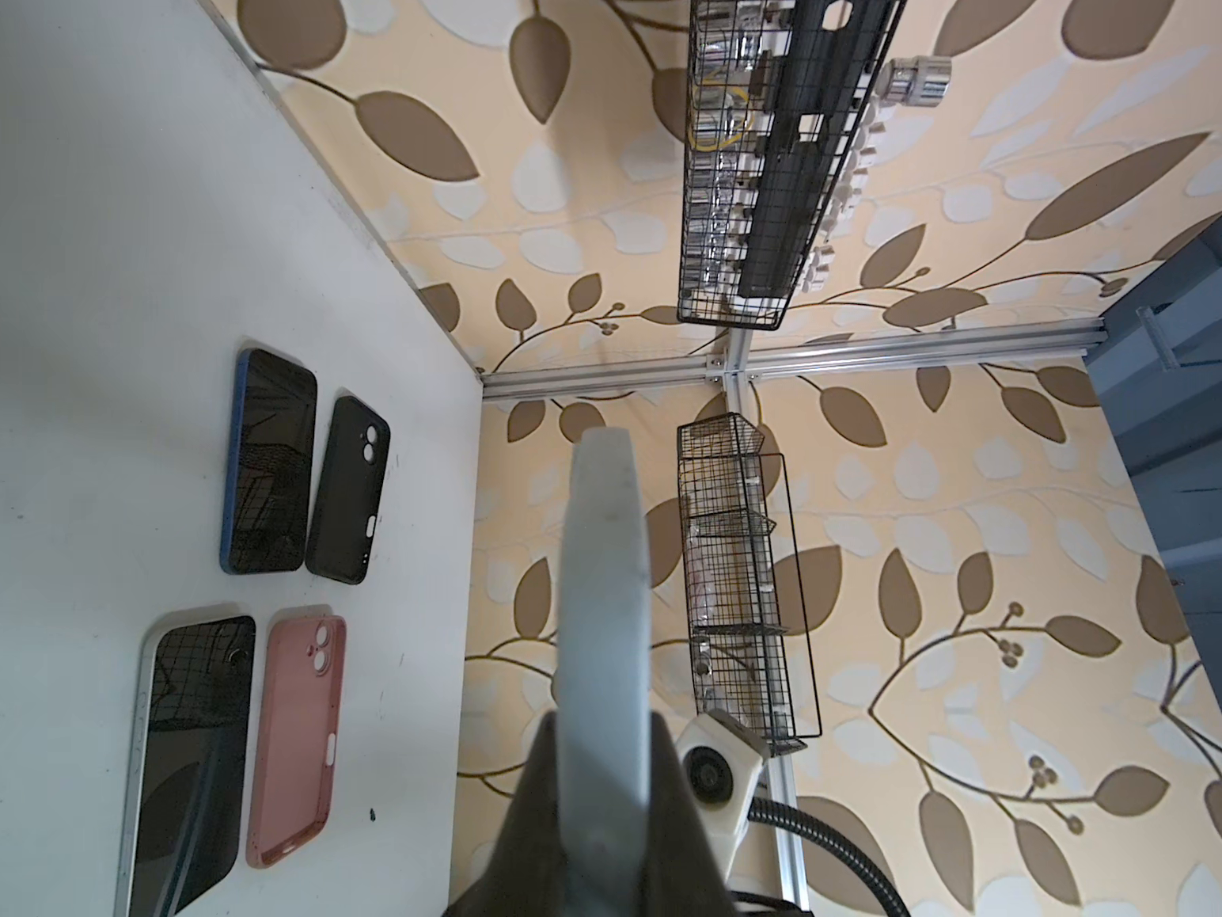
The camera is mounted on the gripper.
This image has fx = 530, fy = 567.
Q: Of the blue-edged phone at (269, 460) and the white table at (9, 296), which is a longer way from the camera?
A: The blue-edged phone.
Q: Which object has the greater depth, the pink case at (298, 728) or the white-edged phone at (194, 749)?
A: The pink case.
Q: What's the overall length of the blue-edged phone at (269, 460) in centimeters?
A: About 14.8 cm.
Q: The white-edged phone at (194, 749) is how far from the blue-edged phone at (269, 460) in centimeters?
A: About 17.2 cm.
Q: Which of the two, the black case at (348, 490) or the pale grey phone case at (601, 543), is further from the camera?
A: The black case.
